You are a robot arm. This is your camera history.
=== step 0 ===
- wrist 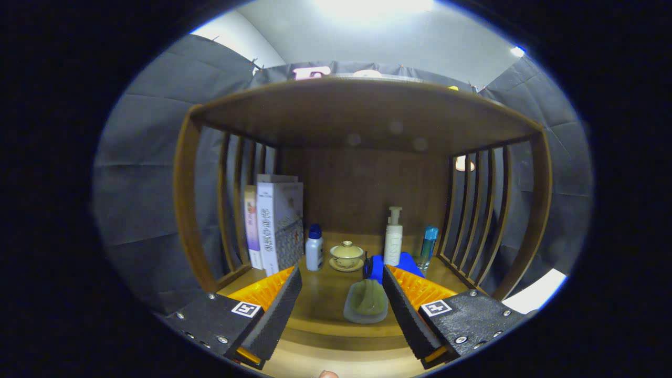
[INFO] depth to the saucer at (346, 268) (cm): 38.7
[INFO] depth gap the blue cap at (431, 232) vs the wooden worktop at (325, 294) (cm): 7.3
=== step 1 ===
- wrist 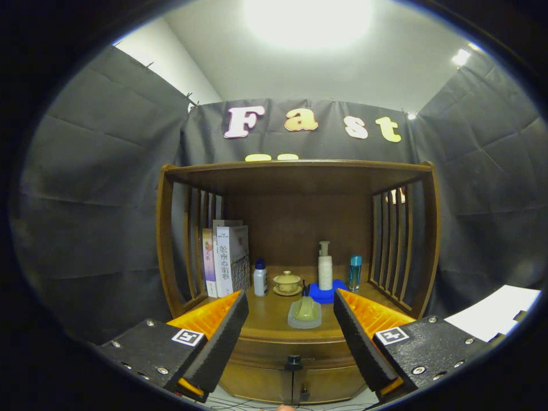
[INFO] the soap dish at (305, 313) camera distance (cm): 33.2
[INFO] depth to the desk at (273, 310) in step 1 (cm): 41.0
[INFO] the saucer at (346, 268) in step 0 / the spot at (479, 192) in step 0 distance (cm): 37.5
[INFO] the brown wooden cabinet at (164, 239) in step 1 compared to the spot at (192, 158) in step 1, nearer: brown wooden cabinet at (164, 239) in step 1
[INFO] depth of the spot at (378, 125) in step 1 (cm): 117.9
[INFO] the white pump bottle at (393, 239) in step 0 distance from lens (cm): 39.9
